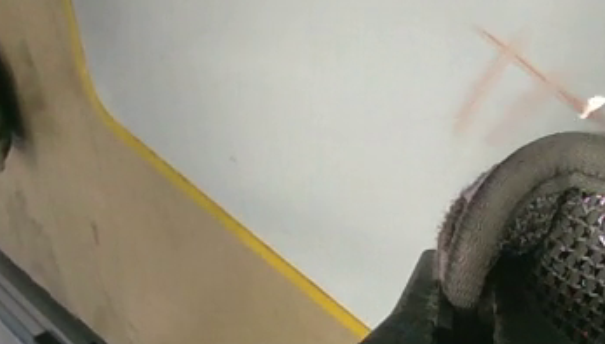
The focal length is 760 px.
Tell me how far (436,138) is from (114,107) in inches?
6.84

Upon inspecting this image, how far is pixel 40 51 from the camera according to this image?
345 mm

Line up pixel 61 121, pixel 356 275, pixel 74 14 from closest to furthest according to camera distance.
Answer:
pixel 356 275, pixel 74 14, pixel 61 121

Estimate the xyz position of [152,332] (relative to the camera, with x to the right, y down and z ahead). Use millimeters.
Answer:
(-69, 77, 387)

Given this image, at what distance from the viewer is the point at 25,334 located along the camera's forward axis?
673 mm

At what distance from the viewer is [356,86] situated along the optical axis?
166mm

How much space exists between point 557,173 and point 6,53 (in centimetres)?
32.8

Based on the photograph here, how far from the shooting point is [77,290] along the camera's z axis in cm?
47.5

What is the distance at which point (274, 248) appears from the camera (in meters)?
0.237

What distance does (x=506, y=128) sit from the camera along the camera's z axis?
0.133 meters

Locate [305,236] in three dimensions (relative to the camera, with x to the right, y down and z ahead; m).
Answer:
(0.002, 0.018, 0.215)

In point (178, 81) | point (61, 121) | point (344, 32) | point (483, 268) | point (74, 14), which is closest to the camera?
point (483, 268)

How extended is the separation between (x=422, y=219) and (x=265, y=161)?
64 mm

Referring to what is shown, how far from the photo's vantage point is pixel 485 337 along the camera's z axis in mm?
94

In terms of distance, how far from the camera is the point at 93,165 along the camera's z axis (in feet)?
1.148

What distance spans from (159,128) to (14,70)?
0.149m

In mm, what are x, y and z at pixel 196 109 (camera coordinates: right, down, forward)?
(-30, -19, 240)

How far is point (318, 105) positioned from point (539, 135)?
0.222 feet

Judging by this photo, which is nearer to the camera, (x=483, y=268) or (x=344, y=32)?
(x=483, y=268)

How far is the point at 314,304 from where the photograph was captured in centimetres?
22.9

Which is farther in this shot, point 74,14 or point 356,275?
point 74,14

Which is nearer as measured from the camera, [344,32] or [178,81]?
[344,32]
